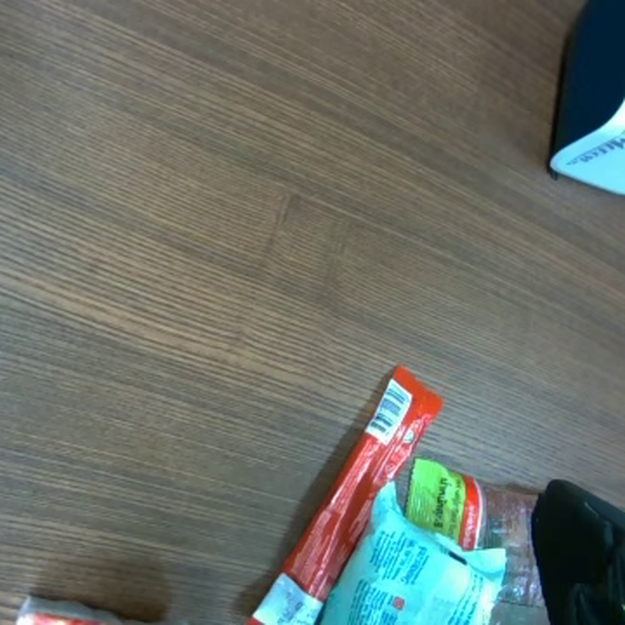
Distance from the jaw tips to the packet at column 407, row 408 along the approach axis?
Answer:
Looks like 0.183m.
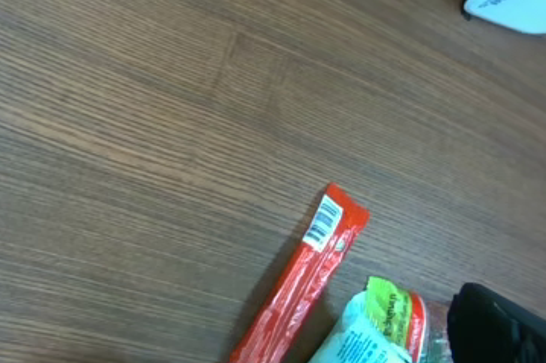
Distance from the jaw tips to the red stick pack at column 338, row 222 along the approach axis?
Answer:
Looks like 0.182m.
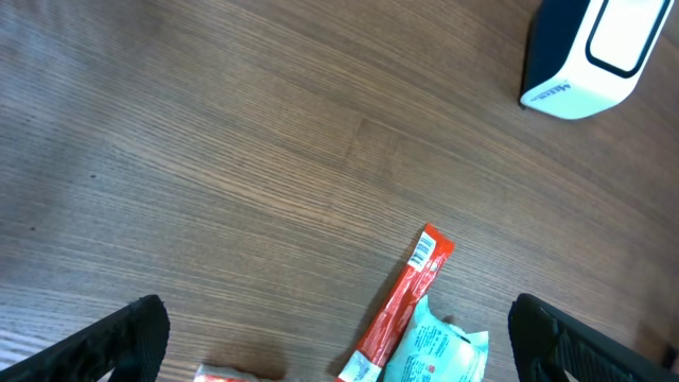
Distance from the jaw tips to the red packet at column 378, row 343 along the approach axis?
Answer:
Looks like 0.132m.
